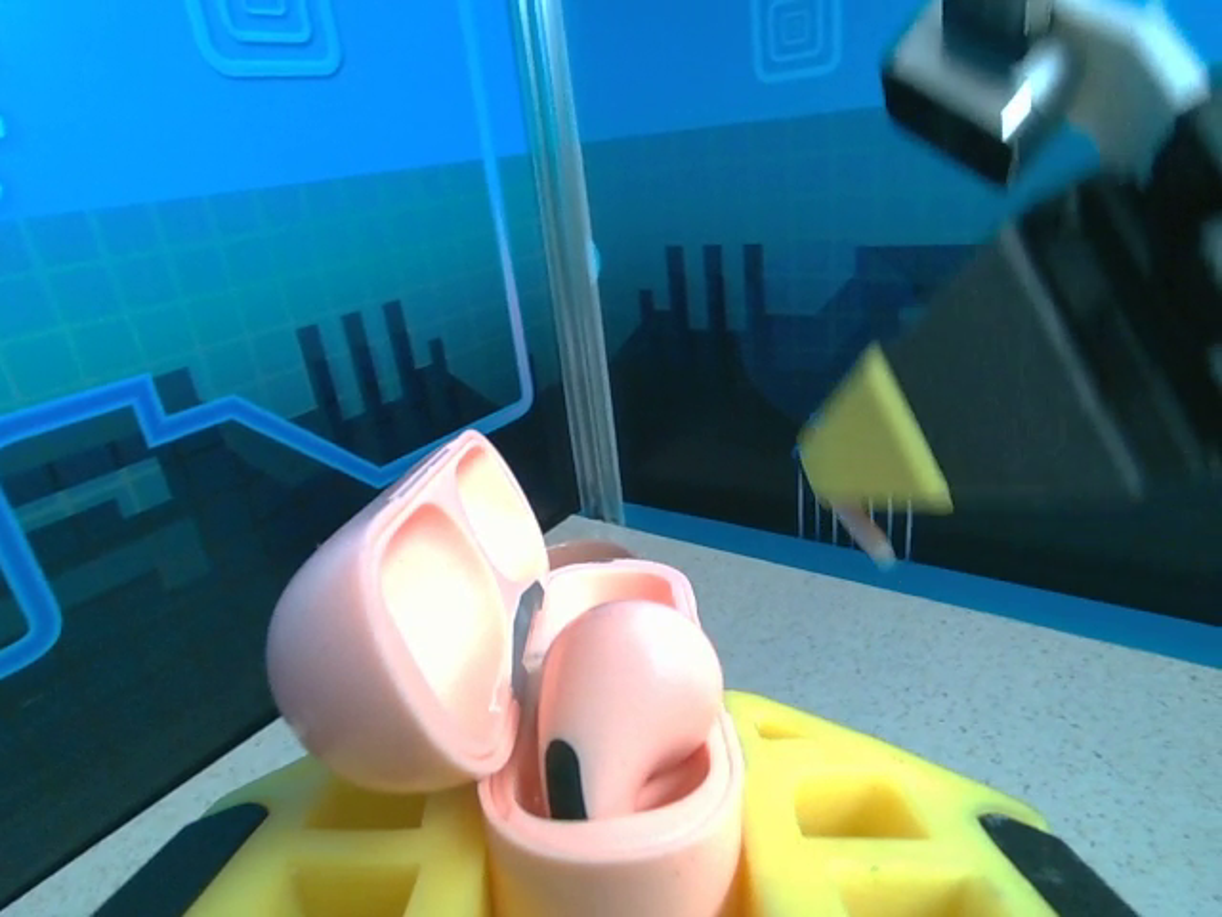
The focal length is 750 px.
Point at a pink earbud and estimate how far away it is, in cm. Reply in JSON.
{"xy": [631, 679], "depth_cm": 5.7}
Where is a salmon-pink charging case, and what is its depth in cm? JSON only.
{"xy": [392, 625], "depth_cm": 4.9}
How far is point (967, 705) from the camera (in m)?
0.532
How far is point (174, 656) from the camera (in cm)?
54.3
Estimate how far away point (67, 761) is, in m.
0.493
